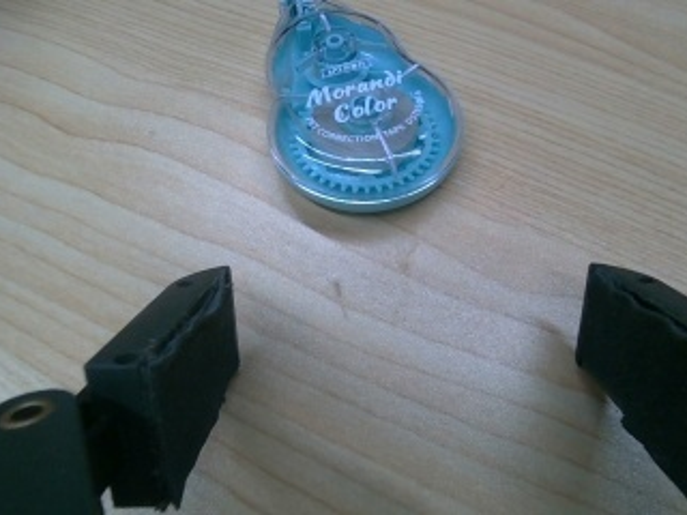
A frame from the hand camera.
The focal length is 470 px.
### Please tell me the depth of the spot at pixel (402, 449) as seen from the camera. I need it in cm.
About 9.4 cm.

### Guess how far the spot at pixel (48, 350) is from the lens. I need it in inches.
It's 4.3 in away.

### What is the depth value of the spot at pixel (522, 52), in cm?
It's 15.2 cm away.

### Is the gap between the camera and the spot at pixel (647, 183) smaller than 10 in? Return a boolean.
true

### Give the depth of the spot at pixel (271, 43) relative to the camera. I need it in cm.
Approximately 14.5 cm.

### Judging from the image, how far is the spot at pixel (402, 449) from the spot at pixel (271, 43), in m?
Looks like 0.121 m.

